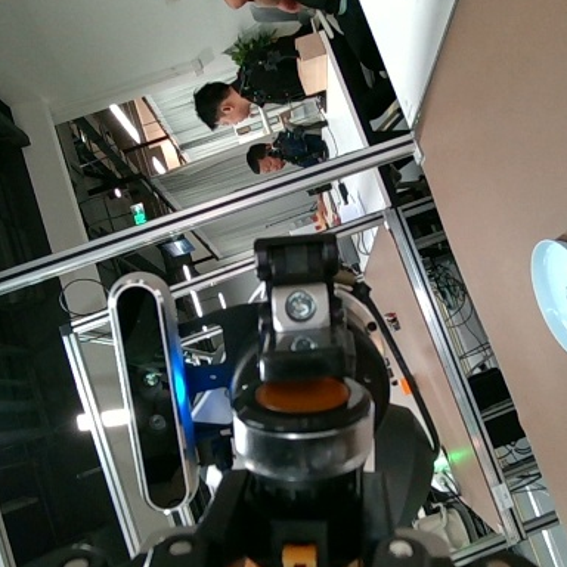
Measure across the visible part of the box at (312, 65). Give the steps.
Physical size ≈ 23.5 cm
Edge pixels: (309, 34), (316, 93)
Size in the image = √((316 − 309)² + (93 − 34)²) = 59 px
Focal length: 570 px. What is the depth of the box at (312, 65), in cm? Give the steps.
Distance from the camera = focal length × physical size / size in the image = 570 × 23.5 / 59 = 227.0 cm
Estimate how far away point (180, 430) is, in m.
0.271
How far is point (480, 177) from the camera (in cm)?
102.8
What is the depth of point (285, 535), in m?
0.135
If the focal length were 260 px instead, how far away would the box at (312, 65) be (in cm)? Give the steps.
Distance from the camera = focal length × physical size / size in the image = 260 × 23.5 / 59 = 103.6 cm
